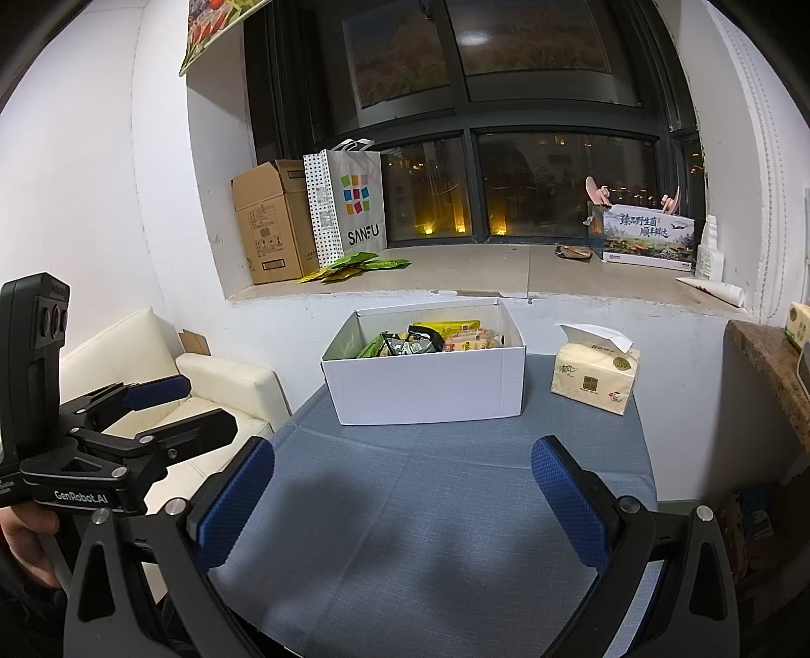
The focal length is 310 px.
Tell me how wide the white box at <479, 384> is. Give it in m. A rough figure will do.
Answer:
0.28m
Check which of the white box at <479, 384> and the cardboard box at <271, 204> is farther from the camera.
Answer:
the cardboard box
How far is the white box at <479, 384> away from the cardboard box at <271, 204>? Give it in m. A rough figure will do.
Answer:
0.82m
